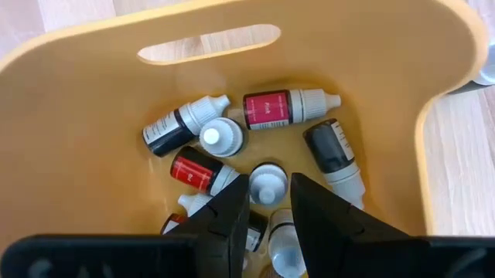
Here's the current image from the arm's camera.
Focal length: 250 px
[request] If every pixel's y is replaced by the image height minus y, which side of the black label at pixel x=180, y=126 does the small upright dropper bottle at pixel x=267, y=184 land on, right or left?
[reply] right
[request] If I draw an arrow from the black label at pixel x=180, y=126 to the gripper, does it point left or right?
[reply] right
